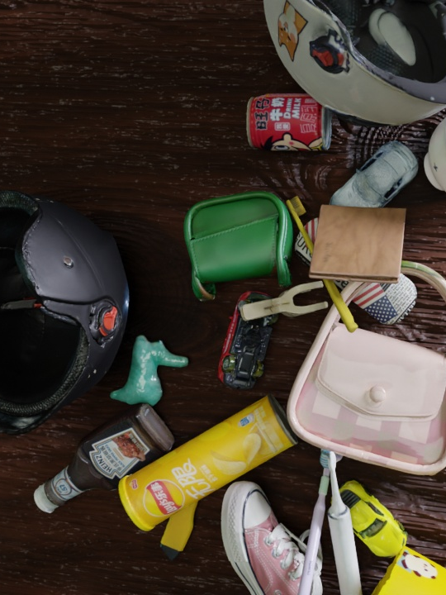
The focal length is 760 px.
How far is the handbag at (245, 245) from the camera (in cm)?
90.4
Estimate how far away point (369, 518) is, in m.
0.893
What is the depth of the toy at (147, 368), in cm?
96.0
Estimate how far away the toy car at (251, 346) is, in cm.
92.3
